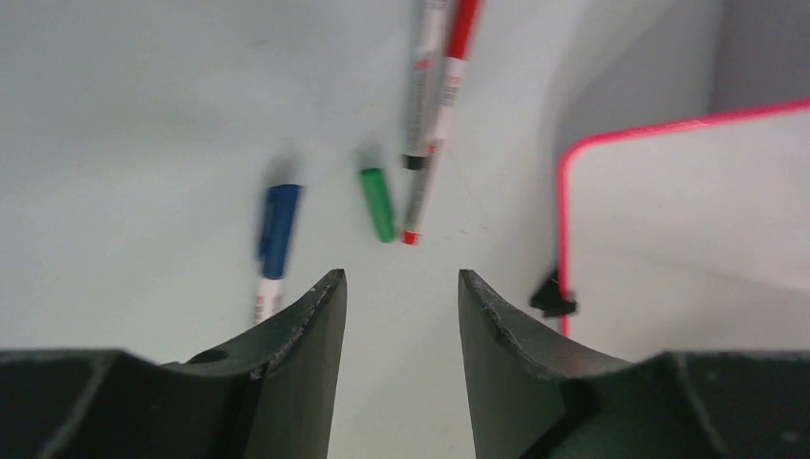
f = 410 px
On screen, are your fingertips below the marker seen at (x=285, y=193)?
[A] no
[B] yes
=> [B]
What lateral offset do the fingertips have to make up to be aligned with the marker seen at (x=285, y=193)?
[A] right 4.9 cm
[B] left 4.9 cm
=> [B]
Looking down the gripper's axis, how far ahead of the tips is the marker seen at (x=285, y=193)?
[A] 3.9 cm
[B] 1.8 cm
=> [A]
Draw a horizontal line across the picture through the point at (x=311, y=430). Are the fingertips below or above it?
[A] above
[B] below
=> [A]
